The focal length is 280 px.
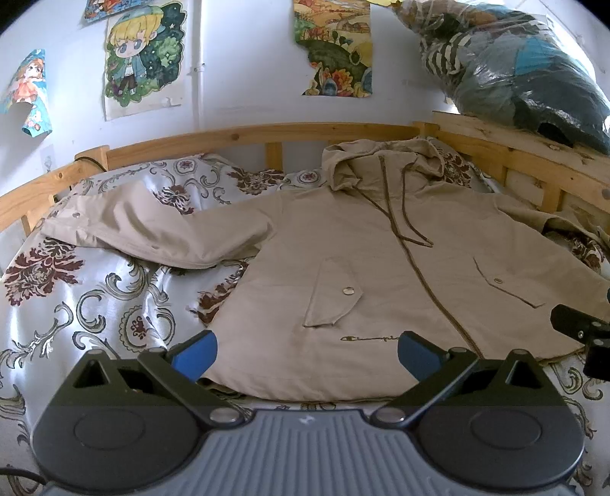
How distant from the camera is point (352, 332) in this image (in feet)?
1.036

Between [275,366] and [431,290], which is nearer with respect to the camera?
[275,366]

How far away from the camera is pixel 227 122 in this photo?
0.730 meters

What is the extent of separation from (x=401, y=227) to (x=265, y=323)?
0.369m

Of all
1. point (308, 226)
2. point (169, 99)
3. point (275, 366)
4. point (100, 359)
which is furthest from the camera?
point (169, 99)

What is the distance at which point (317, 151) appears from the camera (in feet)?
2.625

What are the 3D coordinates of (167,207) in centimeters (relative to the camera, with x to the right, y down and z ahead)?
(-27.9, -11.2, 50.2)

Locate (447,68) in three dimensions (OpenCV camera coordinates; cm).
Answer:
(38.9, -54.6, 57.7)

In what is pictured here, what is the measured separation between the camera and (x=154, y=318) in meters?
0.312

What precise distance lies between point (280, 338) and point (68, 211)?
469 millimetres

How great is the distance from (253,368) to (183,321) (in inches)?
4.68

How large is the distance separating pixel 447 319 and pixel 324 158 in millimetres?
452

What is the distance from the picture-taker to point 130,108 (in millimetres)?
613

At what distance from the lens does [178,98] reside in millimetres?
651

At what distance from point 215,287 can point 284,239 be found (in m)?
0.157

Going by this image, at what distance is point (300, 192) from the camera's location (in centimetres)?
62.1

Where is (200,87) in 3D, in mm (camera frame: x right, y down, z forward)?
(-310, -507, 656)

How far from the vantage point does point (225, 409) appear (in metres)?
0.060

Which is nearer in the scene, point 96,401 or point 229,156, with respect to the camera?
point 96,401

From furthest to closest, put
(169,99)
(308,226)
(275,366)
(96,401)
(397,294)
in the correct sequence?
(169,99)
(308,226)
(397,294)
(275,366)
(96,401)

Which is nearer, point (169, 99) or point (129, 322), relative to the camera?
point (129, 322)

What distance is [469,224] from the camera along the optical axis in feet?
1.678

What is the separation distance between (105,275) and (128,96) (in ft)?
2.021
